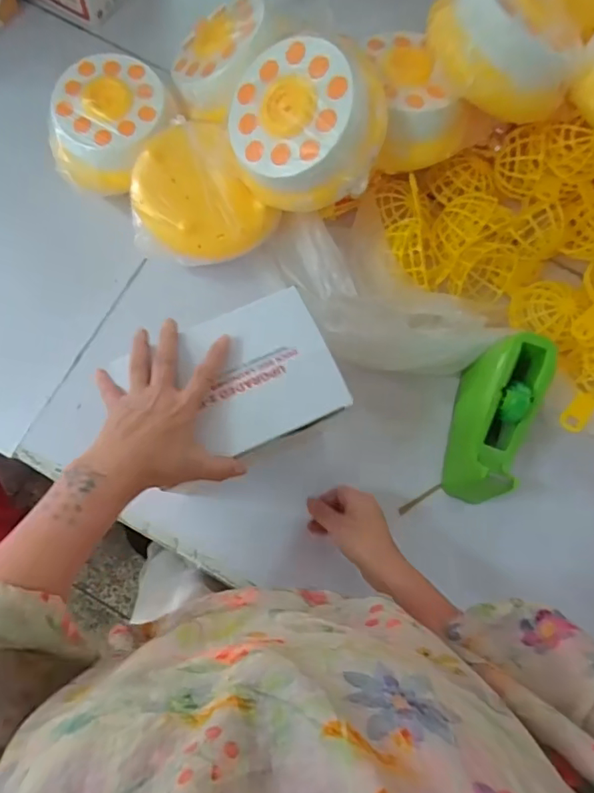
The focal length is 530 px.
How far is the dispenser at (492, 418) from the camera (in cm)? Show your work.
Opposite edges: (522, 331), (462, 501)
Real size ≈ 22.0 cm
Size in pixels = √((522 - 462)² + (501 - 331)²) = 180 px
Distance = focal length × real size / size in pixels = 530 × 22.0 / 180 = 64.8 cm
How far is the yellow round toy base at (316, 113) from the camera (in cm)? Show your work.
Opposite edges: (306, 34), (306, 212)
Real size ≈ 20.0 cm
Size in pixels = 212 - 34 = 178 px
Distance = focal length × real size / size in pixels = 530 × 20.0 / 178 = 59.6 cm
